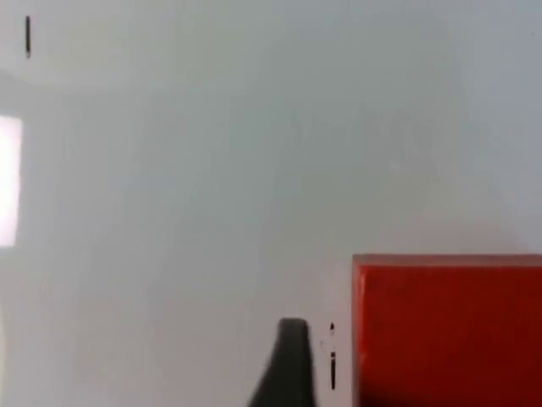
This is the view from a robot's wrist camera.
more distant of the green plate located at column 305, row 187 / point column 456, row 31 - green plate not visible
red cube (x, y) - column 449, row 331
